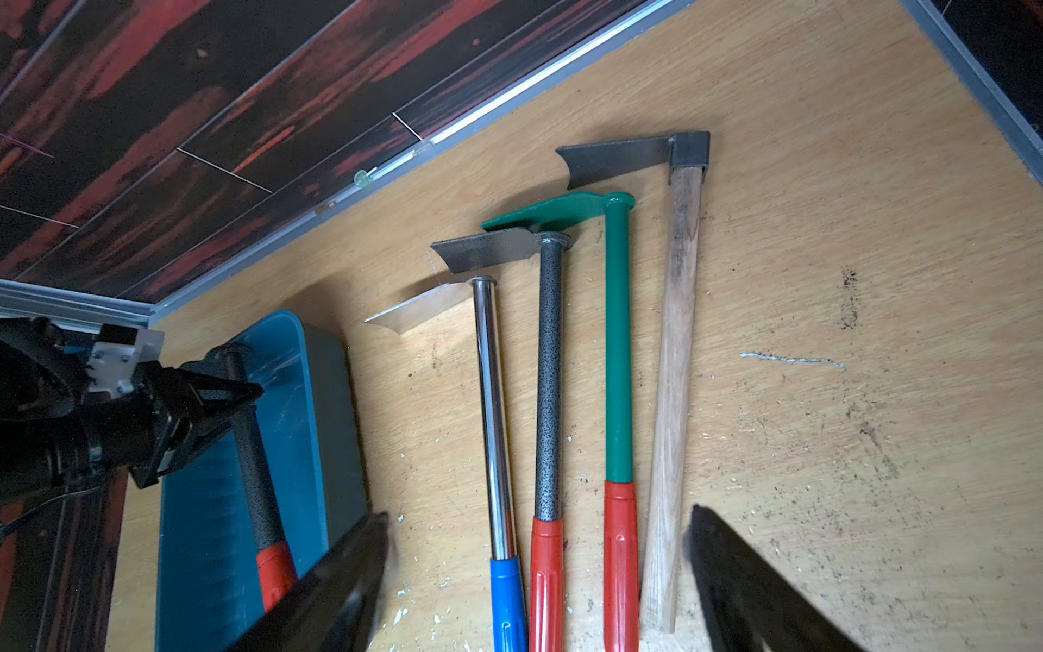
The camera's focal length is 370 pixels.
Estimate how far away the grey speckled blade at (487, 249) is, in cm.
35.5
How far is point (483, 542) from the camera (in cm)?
33.7
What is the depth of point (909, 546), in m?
0.227
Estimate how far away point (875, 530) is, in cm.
23.5
